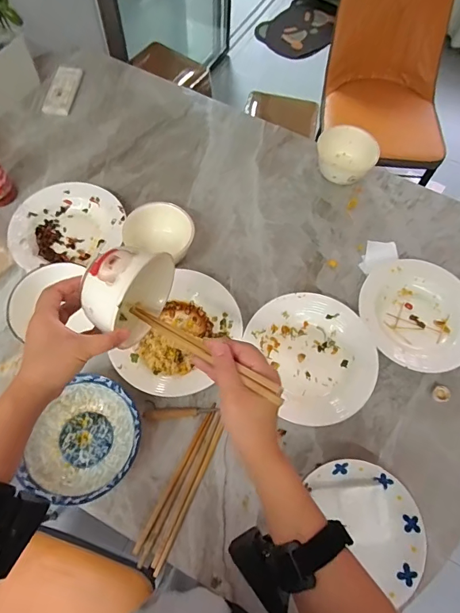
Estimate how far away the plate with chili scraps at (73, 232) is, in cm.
76.8
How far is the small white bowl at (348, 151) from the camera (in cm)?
84.4
